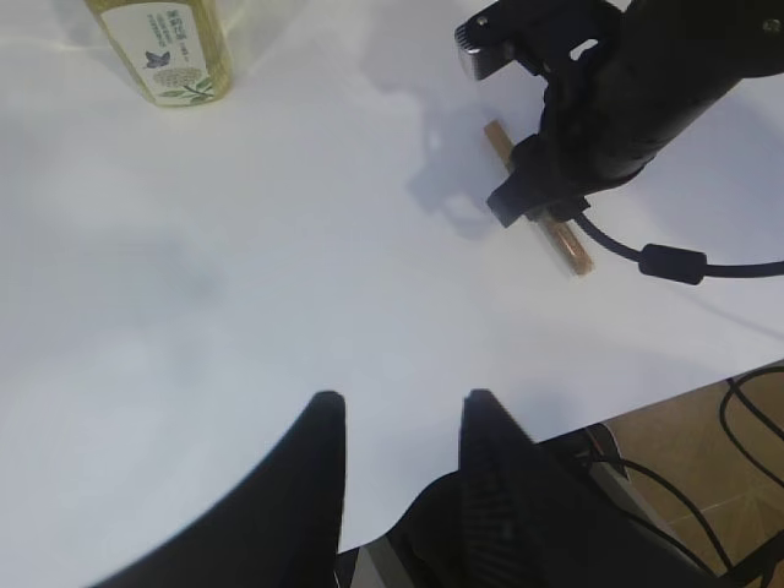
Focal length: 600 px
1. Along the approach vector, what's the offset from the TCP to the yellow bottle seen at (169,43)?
It's 25.6 cm.
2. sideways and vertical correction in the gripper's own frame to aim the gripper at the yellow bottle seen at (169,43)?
Move 12.7 cm to the left and 7.2 cm up.
